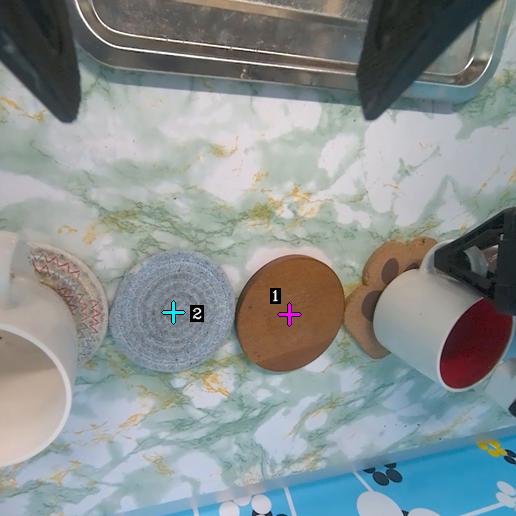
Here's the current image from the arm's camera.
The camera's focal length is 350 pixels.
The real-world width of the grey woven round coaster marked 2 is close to 10.5 cm.
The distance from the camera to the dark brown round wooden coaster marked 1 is 32.9 cm.
